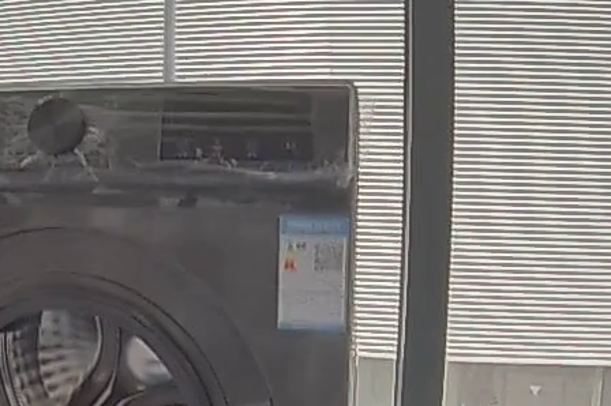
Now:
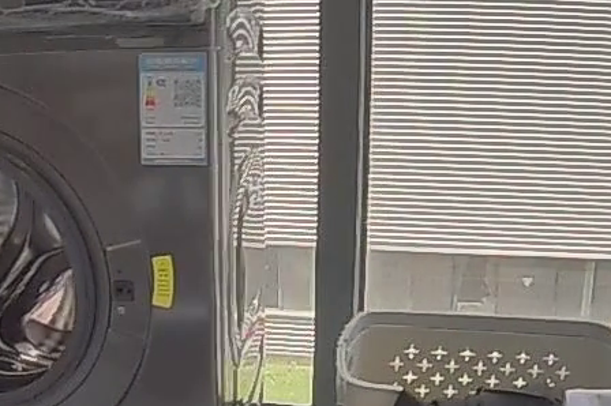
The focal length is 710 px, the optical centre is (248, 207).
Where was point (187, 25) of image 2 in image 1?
[331, 189]
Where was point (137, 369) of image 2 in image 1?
out of view
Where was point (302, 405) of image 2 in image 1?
out of view
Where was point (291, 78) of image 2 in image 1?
[373, 217]
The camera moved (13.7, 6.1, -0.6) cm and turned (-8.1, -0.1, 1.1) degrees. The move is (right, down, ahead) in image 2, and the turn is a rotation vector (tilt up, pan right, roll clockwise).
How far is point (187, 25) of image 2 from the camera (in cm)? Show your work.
Match in image 1: (331, 189)
Lens distortion: small
Corrected for the turn = (331, 189) rotated by (8.1, 0.1, -1.1) degrees = (332, 86)
Shift in x = 332 − 187 = 145 px
Pixels from centre = 332 − 248 = 84 px
Depth = (focal length × move right − pixels from centre × move ahead) / shift = (710 × 13.7 − 84 × (-0.6)) / 145 = (9727 − (-50.4)) / 145 = 9777.4 / 145 = 67.4 cm
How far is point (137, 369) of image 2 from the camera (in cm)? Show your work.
Match in image 1: out of view, so can't triangulate
Depth by eye ≈ 75.0 cm
